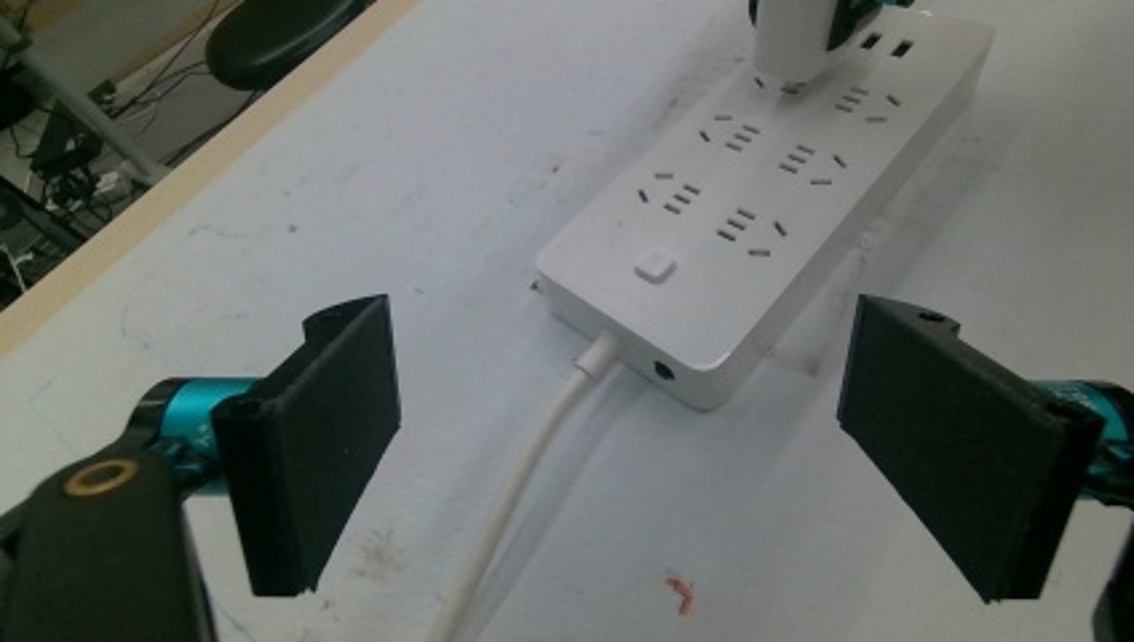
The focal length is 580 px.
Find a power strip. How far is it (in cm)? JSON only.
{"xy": [686, 266], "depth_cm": 21.5}
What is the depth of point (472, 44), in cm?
39.2
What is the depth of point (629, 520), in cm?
19.8
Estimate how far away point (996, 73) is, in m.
0.278
